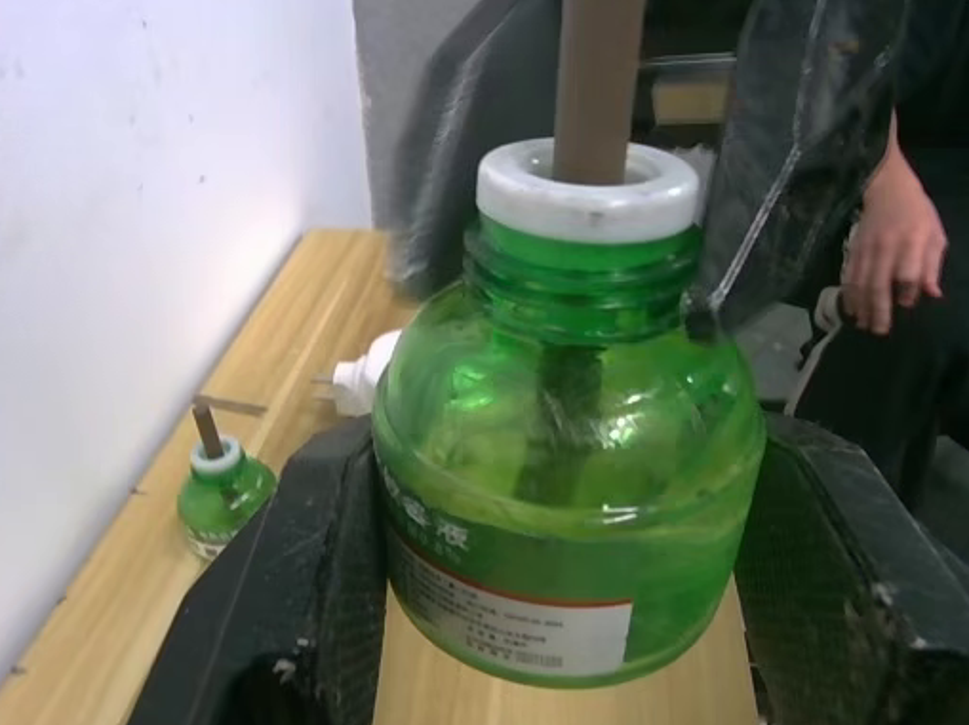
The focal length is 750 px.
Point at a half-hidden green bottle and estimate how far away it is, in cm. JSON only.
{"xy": [572, 448], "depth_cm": 6.8}
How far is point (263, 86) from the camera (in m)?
0.496
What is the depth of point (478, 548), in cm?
7.1
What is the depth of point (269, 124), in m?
0.511
